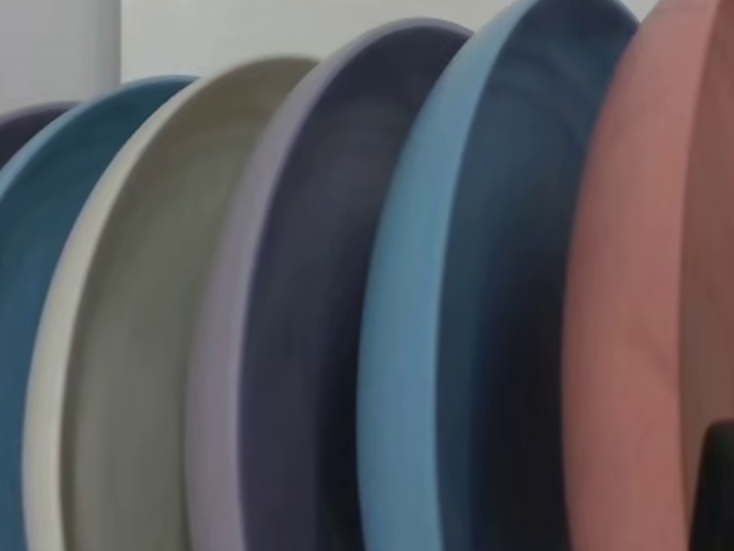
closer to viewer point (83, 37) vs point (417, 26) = point (417, 26)
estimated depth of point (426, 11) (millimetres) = 409
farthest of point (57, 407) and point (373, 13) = point (373, 13)
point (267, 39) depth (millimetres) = 441
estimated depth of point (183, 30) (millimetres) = 461
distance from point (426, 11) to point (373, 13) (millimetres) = 22
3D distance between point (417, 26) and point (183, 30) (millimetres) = 242
